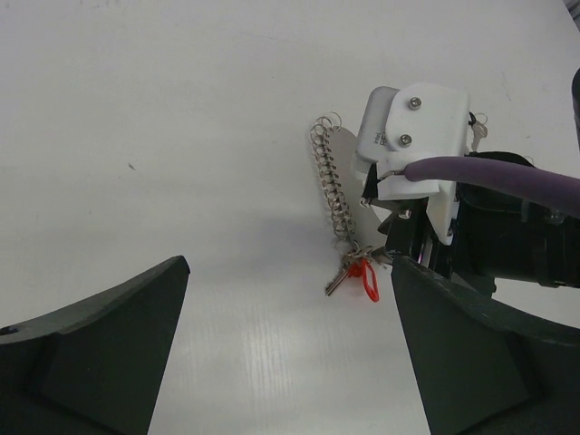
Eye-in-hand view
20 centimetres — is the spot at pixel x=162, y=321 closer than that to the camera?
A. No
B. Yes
B
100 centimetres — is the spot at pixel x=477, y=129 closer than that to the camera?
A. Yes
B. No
A
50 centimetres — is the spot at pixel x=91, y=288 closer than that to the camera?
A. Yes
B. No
A
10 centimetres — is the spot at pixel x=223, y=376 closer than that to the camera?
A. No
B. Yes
A
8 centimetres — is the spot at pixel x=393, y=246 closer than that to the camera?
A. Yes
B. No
B
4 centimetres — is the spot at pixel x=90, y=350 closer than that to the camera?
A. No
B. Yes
A
